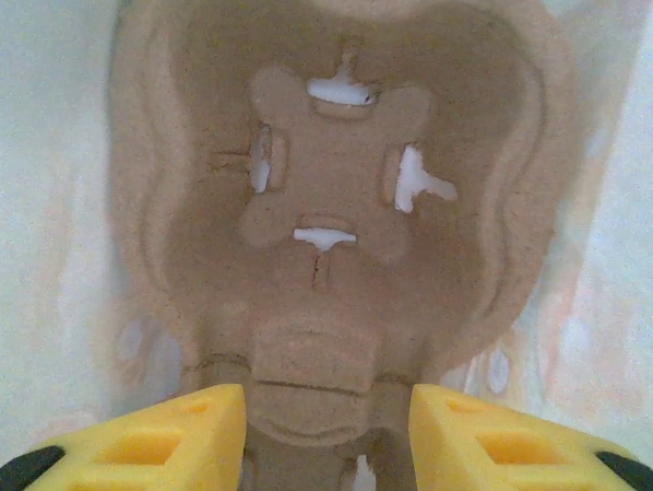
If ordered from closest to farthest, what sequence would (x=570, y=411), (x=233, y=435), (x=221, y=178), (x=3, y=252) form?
(x=233, y=435)
(x=221, y=178)
(x=3, y=252)
(x=570, y=411)

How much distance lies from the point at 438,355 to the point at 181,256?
63 mm

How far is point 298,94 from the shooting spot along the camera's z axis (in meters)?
0.111

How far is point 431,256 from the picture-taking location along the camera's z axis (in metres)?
0.112

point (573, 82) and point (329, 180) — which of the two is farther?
point (329, 180)

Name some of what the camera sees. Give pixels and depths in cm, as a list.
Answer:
- pulp carrier [336,188]: 11.7 cm

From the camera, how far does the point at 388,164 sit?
0.115 m

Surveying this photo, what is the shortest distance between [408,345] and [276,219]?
48 mm

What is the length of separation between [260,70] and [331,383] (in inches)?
3.00

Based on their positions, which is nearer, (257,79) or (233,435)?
(233,435)

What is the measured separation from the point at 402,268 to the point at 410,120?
39 mm

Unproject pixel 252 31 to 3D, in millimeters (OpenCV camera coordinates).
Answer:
(-17, -48, 96)

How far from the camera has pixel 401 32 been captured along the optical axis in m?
0.096

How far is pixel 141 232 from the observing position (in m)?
0.090

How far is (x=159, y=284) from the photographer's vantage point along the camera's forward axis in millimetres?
93

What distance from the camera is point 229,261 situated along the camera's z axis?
0.353 ft

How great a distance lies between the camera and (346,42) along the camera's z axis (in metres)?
0.100

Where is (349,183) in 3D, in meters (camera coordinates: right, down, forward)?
(0.006, -0.017, 0.117)
